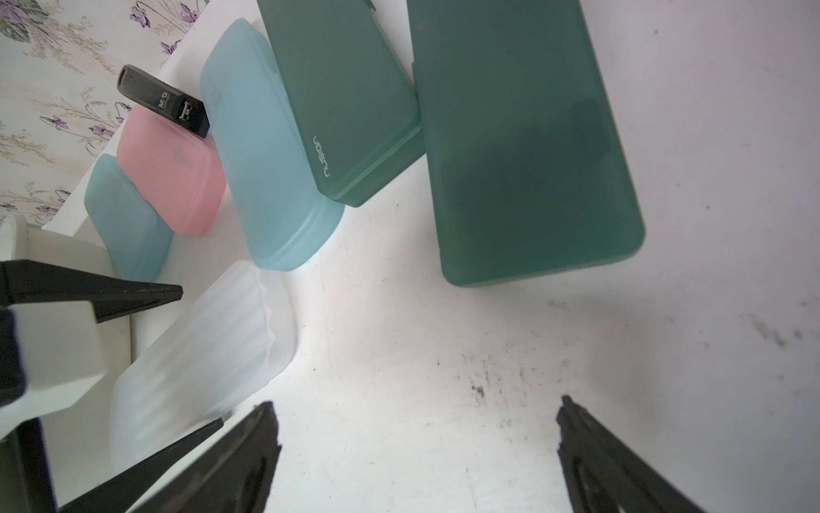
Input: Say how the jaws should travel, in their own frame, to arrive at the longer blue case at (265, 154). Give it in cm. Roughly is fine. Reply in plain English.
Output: In the end effector's own frame, reaching the longer blue case at (265, 154) takes a move of 11 cm to the left, 6 cm up and 14 cm forward.
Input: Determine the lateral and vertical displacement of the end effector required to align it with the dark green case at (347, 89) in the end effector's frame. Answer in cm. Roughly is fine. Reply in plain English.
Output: The sideways and vertical offset from the gripper's axis to the dark green case at (347, 89) is 4 cm to the left and 9 cm up.
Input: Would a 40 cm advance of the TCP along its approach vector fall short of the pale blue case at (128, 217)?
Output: no
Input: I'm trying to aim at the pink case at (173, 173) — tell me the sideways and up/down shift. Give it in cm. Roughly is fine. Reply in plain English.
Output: Shift it 22 cm to the left and 3 cm up.
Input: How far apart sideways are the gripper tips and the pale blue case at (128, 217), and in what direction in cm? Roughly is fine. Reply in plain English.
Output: About 30 cm to the left.
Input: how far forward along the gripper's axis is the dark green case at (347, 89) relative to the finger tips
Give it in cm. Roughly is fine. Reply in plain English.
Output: Looks like 12 cm.
